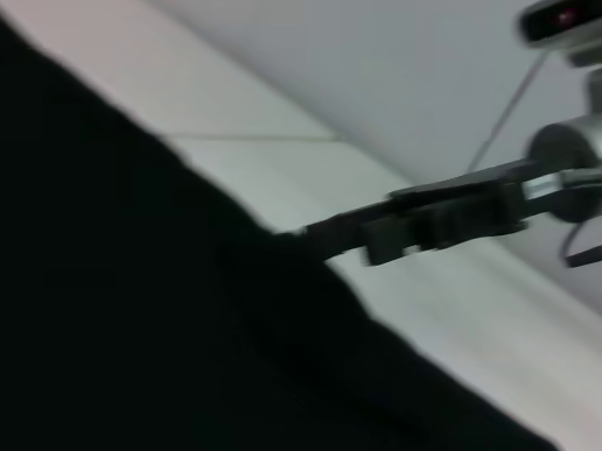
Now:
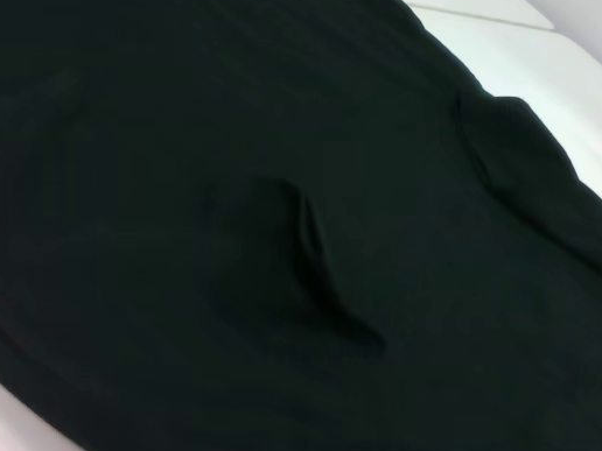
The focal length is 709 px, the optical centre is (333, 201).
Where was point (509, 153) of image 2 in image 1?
[298, 292]
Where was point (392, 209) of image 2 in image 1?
[148, 409]
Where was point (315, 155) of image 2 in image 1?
[40, 358]
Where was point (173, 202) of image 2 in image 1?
out of view
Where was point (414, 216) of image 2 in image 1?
[179, 411]
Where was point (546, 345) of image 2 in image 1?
out of view
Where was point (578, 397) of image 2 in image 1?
out of view
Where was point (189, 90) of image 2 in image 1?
out of view
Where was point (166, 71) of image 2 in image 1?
out of view
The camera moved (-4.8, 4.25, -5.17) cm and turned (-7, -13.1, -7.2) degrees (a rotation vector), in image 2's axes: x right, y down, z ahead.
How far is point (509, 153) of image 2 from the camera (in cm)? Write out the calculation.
Same point in image 1: (298, 292)
Lens distortion: small
With the camera's turn undone = (298, 292) rotated by (7, 13.1, 7.2) degrees = (455, 211)
Parallax in y = 211 - 153 = 58 px
Pixels from centre = 211 - 201 = 10 px
Depth = (focal length · move down - pixels from centre · move ahead) / parallax = (709 · 4.25 - 10 · (-5.17)) / 58 = (3013.25 - (-51.7)) / 58 = 3064.95 / 58 = 52.8 cm
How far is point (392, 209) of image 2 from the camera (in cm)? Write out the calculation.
Same point in image 1: (148, 409)
Lens distortion: small
With the camera's turn undone = (148, 409) rotated by (7, 13.1, 7.2) degrees = (299, 299)
Parallax in x = 299 - 392 = -93 px
Pixels from centre = 299 - 333 = -34 px
Depth = (focal length · move right - pixels from centre · move ahead) / parallax = (709 · (-4.8) - (-34) · (-5.17)) / (-93) = (-3403.2 - 175.78) / (-93) = -3578.98 / (-93) = 38.5 cm
